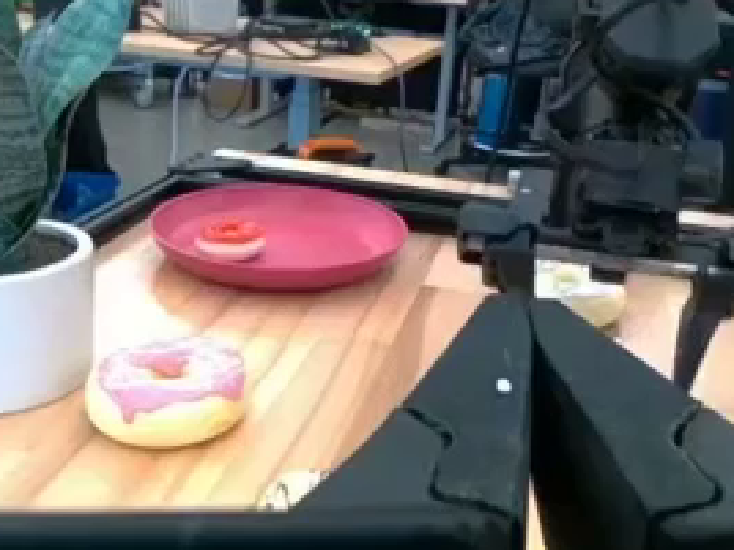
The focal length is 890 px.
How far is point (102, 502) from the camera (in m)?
0.40
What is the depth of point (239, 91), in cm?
361.1
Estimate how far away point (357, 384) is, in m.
0.52
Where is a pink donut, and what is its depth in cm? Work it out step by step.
Position in the image: (171, 384)
Edge pixels: (87, 407), (244, 380)
Size in the image = √((244 − 87)² + (407 − 380)²) = 159 px
Actual size ≈ 7.6 cm
Depth = focal length × actual size ÷ size in the image = 890 × 7.6 ÷ 159 = 42.5 cm
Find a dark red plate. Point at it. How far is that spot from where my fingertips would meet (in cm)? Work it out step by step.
Where the fingertips would meet: pixel (530, 347), depth ≈ 11.0 cm
Dark red plate: pixel (335, 233), depth ≈ 73.7 cm
Forward = object depth − fingertip depth = 73.7 − 11.0 = 62.7 cm
Right of the fingertips ≈ -10.3 cm
Down from the fingertips ≈ 1.5 cm
Total distance = √(forward² + right² + down²) = √(62.7² + (-10.3)² + 1.5²) = 63.6 cm
